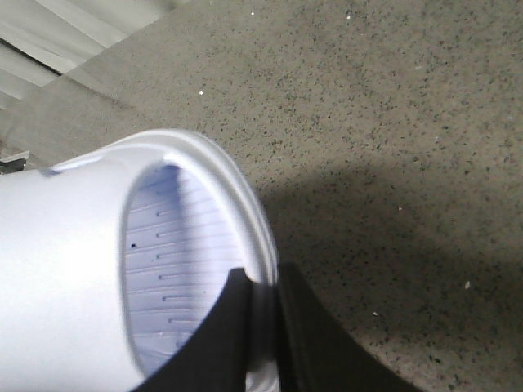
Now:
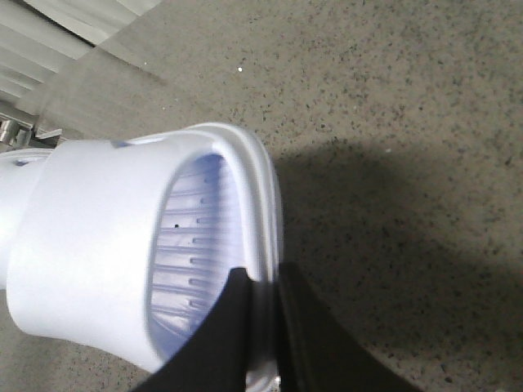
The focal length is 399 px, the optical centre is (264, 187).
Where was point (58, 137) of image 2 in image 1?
[23, 160]
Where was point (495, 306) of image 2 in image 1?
[374, 236]
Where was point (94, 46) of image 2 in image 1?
[60, 75]
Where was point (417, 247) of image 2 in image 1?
[329, 208]
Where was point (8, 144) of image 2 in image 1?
out of view
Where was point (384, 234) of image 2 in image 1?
[309, 203]
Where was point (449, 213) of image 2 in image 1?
[349, 183]
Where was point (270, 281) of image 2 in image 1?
on the gripper
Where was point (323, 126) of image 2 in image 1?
[267, 133]
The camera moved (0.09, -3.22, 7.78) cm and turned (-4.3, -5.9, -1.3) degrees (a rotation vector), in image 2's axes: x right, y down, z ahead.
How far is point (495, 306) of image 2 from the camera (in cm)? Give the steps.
Match in image 1: (374, 236)
Lens distortion: small
Without the rotation = (374, 236) rotated by (4.3, 5.9, 1.3) degrees = (418, 210)
Parallax in y = 210 - 306 = -96 px
Pixels from centre = 210 - 187 = 23 px
Depth = (focal length * move down - pixels from centre * move ahead) / parallax = (399 * (-3.22) - 23 * 7.78) / (-96) = (-1284.78 - 178.94) / (-96) = -1463.72 / (-96) = 15.2 cm
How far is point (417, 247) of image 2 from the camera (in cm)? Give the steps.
Match in image 1: (329, 208)
Lens distortion: small
Without the rotation = (329, 208) rotated by (4.3, 5.9, 1.3) degrees = (372, 180)
Parallax in y = 180 - 247 = -67 px
Pixels from centre = 180 - 187 = -7 px
Depth = (focal length * move down - pixels from centre * move ahead) / parallax = (399 * (-3.22) - (-7) * 7.78) / (-67) = (-1284.78 - (-54.46)) / (-67) = -1230.32 / (-67) = 18.4 cm
